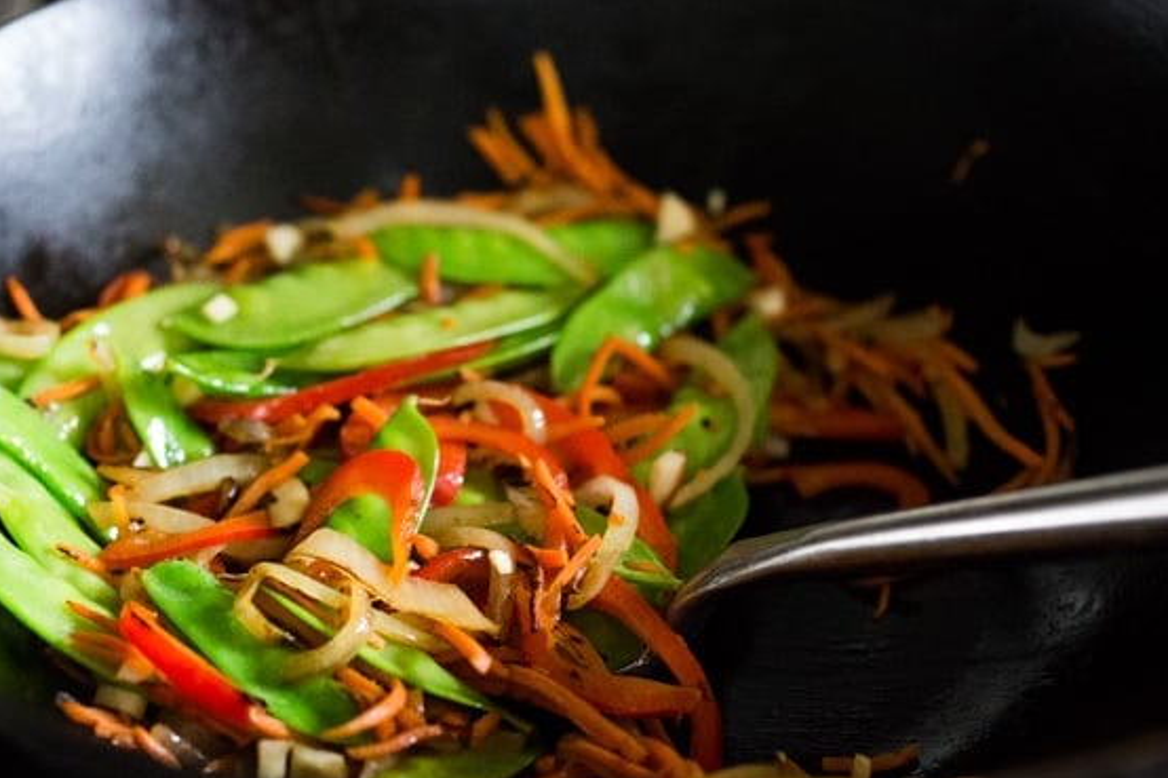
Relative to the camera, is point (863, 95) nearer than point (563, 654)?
no
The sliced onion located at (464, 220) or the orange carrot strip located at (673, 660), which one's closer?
the orange carrot strip
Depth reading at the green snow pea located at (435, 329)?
55.4 cm
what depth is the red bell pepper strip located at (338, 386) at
54.0 cm
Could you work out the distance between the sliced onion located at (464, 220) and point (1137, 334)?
15.8 cm
